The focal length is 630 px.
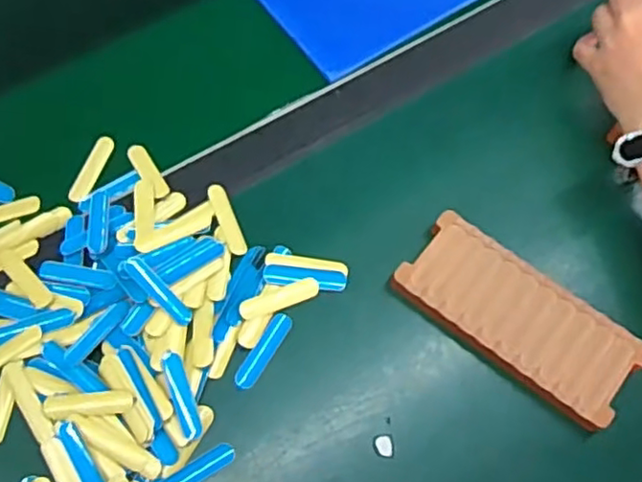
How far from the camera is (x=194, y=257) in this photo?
472 millimetres

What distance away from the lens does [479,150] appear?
552mm

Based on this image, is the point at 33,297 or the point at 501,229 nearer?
the point at 33,297

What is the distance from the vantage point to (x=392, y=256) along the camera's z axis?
0.497m

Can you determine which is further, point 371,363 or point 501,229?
point 501,229

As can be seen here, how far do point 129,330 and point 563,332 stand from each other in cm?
31.1

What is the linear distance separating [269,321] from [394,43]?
281 mm

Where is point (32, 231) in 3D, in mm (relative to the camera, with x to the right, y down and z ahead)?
(-224, -8, 474)

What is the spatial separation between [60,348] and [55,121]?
0.203m

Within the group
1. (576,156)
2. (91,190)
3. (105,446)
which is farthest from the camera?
(576,156)

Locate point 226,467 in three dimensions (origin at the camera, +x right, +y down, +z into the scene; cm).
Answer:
(-6.5, 15.5, 41.7)

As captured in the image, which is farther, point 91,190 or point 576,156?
point 576,156

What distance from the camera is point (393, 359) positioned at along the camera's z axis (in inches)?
18.09

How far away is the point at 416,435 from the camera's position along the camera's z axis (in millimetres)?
438

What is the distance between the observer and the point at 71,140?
1.693 feet

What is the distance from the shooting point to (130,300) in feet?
1.470

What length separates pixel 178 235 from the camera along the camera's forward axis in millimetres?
479

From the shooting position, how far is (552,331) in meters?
0.471

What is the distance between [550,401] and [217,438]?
23.4cm

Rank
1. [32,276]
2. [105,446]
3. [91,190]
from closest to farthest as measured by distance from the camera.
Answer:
[105,446] → [32,276] → [91,190]

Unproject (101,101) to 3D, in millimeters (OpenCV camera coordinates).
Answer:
(-191, -120, 547)

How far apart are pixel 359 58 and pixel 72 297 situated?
319 mm

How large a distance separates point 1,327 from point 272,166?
0.798 feet
